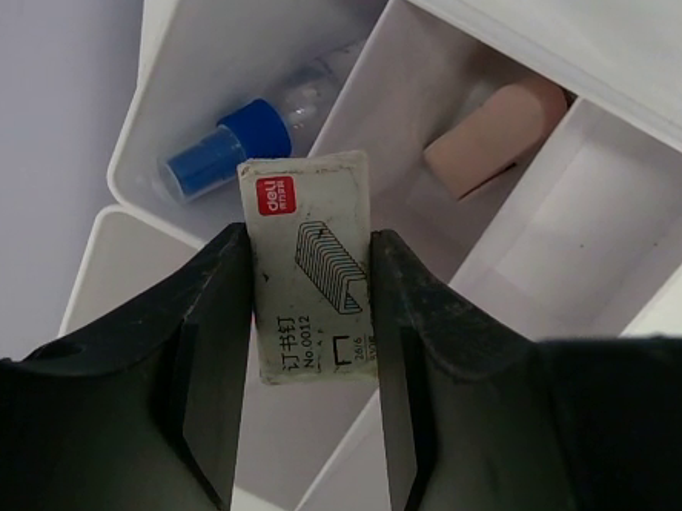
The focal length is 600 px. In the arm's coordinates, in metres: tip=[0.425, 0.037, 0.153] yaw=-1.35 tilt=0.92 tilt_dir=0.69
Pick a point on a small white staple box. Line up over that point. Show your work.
Small white staple box: at (304, 207)
Spot straight below the gripper: (314, 238)
Offset right in the picture ≈ 0.005 m
Offset up in the picture ≈ 0.010 m
Picture right, in the arm's axes = (cos(yaw), sin(yaw)) = (cos(-1.35), sin(-1.35)) = (0.219, -0.976)
Picture up, in the arm's axes = (-sin(yaw), cos(yaw)) = (0.976, 0.219)
Move = offset right * picture right + offset up * picture up = 0.005 * (0.219, -0.976) + 0.010 * (0.976, 0.219) = (0.011, -0.003) m
Target = tip + move = (0.425, 0.037) + (0.011, -0.003) = (0.436, 0.034) m
Distance to move = sqrt(0.011^2 + (-0.003)^2) = 0.011 m
Lined up before moving (within 0.02 m)? 0.011 < 0.02, so yes
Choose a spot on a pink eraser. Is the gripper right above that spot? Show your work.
Pink eraser: at (495, 138)
Spot straight below the gripper: (314, 238)
Offset right in the picture ≈ 0.021 m
Offset up in the picture ≈ 0.022 m
Picture right, in the arm's axes = (cos(yaw), sin(yaw)) = (cos(-1.35), sin(-1.35)) = (0.219, -0.976)
Picture up, in the arm's axes = (-sin(yaw), cos(yaw)) = (0.976, 0.219)
Move = offset right * picture right + offset up * picture up = 0.021 * (0.219, -0.976) + 0.022 * (0.976, 0.219) = (0.026, -0.016) m
Target = tip + move = (0.425, 0.037) + (0.026, -0.016) = (0.451, 0.021) m
Distance to move = sqrt(0.026^2 + (-0.016)^2) = 0.031 m
Lined up (within 0.02 m)? 0.031 >= 0.02, so no
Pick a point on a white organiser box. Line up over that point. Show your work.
White organiser box: at (595, 215)
Spot straight below the gripper: (314, 238)
Offset right in the picture ≈ 0.049 m
Offset up in the picture ≈ -0.010 m, after correcting for the viewing angle (in raw pixels, the point is above the landing spot)
Picture right, in the arm's axes = (cos(yaw), sin(yaw)) = (cos(-1.35), sin(-1.35)) = (0.219, -0.976)
Picture up, in the arm's axes = (-sin(yaw), cos(yaw)) = (0.976, 0.219)
Move = offset right * picture right + offset up * picture up = 0.049 * (0.219, -0.976) + (-0.010) * (0.976, 0.219) = (0.001, -0.050) m
Target = tip + move = (0.425, 0.037) + (0.001, -0.050) = (0.426, -0.013) m
Distance to move = sqrt(0.001^2 + (-0.050)^2) = 0.050 m
Lined up before moving (within 0.02 m)? 0.050 >= 0.02, so no
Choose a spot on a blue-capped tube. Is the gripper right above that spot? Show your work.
Blue-capped tube: at (234, 141)
Spot straight below the gripper: (314, 238)
Offset right in the picture ≈ -0.049 m
Offset up in the picture ≈ 0.021 m
Picture right, in the arm's axes = (cos(yaw), sin(yaw)) = (cos(-1.35), sin(-1.35)) = (0.219, -0.976)
Picture up, in the arm's axes = (-sin(yaw), cos(yaw)) = (0.976, 0.219)
Move = offset right * picture right + offset up * picture up = -0.049 * (0.219, -0.976) + 0.021 * (0.976, 0.219) = (0.010, 0.052) m
Target = tip + move = (0.425, 0.037) + (0.010, 0.052) = (0.435, 0.089) m
Distance to move = sqrt(0.010^2 + 0.052^2) = 0.053 m
Lined up (within 0.02 m)? 0.053 >= 0.02, so no
